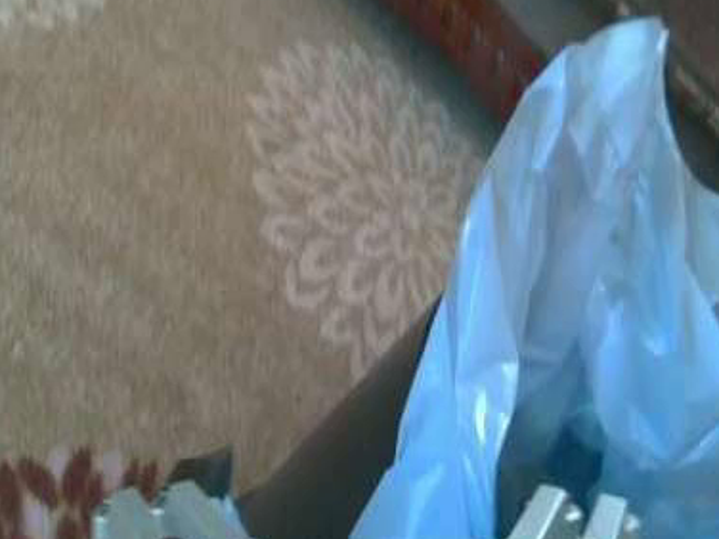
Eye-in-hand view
how far past the surface at (352, 276) is the surface at (484, 21), depth-wise
Give it in mm.
Answer:
Roughly 123 millimetres.
how far past the surface at (48, 237) is the surface at (410, 35), depth-wise
Give it in mm.
Answer:
Roughly 483 millimetres.
What's the range from the camera to the surface at (387, 297) (mm)?
Answer:
Roughly 689 millimetres.
If I'm looking through this camera, how far away is the surface at (387, 236) (mm)?
Answer:
Roughly 733 millimetres.
how far away is the surface at (174, 23) from the camera in this shot
Give it in mm.
Answer:
Roughly 678 millimetres.
